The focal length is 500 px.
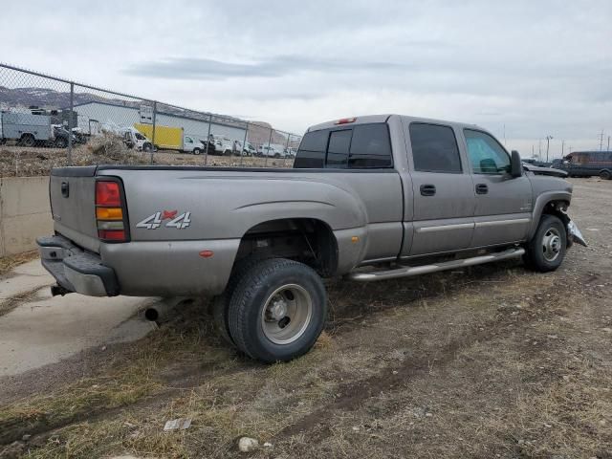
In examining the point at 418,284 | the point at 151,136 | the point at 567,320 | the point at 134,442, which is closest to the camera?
the point at 134,442

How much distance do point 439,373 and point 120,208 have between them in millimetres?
2444

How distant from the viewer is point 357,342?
418 centimetres

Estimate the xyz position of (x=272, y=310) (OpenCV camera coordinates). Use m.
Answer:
(-0.25, 0.60, 3.70)

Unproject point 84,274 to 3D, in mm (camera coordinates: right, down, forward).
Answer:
(-1402, 288, 3166)

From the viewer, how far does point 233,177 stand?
11.3ft

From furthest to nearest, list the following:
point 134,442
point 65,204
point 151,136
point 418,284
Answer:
1. point 151,136
2. point 418,284
3. point 65,204
4. point 134,442

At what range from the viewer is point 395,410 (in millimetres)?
3053

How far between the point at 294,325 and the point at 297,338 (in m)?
0.12

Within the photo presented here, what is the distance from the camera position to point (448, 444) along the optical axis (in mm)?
2691

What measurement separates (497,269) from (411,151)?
291 cm

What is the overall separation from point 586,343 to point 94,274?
3.81 metres

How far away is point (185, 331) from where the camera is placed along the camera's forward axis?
4383 millimetres

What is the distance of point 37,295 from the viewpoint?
5570 mm

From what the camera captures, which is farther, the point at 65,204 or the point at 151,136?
the point at 151,136

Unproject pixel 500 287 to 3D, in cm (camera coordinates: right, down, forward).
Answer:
(229, 68, 589)

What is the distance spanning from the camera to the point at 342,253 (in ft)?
13.2

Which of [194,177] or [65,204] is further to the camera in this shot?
[65,204]

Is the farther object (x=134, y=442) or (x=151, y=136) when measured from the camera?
(x=151, y=136)

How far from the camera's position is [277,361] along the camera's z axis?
12.0 feet

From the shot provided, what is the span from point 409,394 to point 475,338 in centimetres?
127

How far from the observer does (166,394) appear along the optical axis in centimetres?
328

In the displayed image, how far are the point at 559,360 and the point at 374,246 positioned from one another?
65.8 inches
